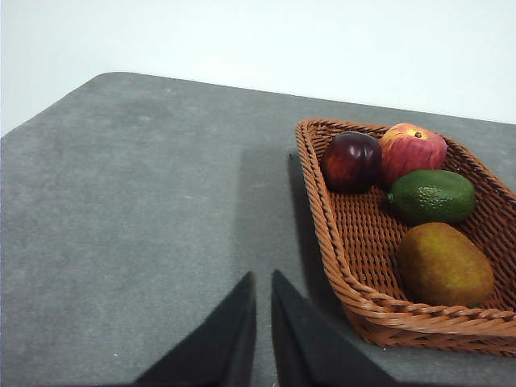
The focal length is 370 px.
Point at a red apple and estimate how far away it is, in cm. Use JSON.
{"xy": [411, 148], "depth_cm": 37.3}
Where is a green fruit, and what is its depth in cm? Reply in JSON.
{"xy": [425, 195], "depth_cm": 33.6}
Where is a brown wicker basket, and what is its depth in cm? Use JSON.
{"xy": [359, 235], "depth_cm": 33.7}
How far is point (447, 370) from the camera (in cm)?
24.0
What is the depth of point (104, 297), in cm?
25.1
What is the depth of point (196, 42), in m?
0.659
